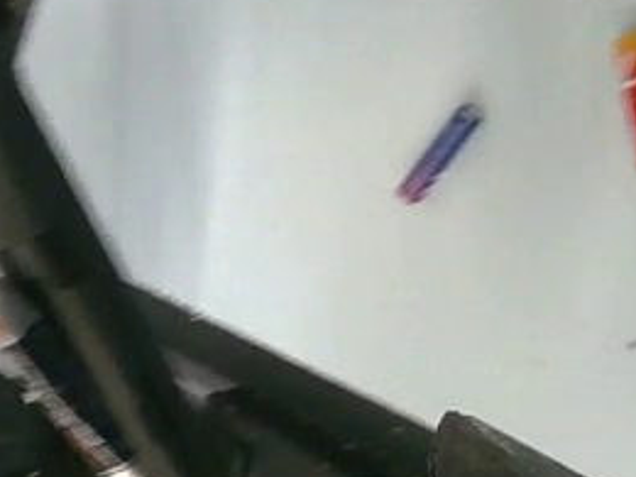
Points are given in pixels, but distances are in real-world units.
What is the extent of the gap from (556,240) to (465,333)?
0.055m

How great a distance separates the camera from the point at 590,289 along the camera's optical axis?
1.124ft

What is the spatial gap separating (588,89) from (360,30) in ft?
0.352

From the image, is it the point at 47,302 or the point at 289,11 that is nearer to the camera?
the point at 47,302

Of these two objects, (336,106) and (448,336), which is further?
(336,106)

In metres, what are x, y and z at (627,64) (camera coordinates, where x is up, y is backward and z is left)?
(0.053, -0.320, -0.094)

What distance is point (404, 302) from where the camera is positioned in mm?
405

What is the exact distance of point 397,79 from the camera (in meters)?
0.396

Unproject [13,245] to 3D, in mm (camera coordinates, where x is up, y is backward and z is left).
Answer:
(-1, -142, 47)

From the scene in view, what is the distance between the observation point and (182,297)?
1.730 feet

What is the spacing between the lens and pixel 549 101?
348 mm

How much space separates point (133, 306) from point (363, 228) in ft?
0.913

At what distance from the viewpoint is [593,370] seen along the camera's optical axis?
13.57 inches

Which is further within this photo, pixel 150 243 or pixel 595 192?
pixel 150 243

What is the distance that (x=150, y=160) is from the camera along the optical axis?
537 millimetres

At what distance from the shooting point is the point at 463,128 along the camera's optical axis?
0.367 metres

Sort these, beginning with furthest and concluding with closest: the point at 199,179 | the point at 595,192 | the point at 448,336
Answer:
the point at 199,179 > the point at 448,336 > the point at 595,192

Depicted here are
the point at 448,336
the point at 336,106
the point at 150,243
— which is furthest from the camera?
the point at 150,243

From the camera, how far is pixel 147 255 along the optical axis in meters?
0.550

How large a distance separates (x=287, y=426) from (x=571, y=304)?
0.180 m

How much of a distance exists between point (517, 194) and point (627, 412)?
0.084 metres

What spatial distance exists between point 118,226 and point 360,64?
0.219 metres

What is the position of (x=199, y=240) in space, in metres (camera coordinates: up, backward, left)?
(-0.002, -0.509, 0.064)
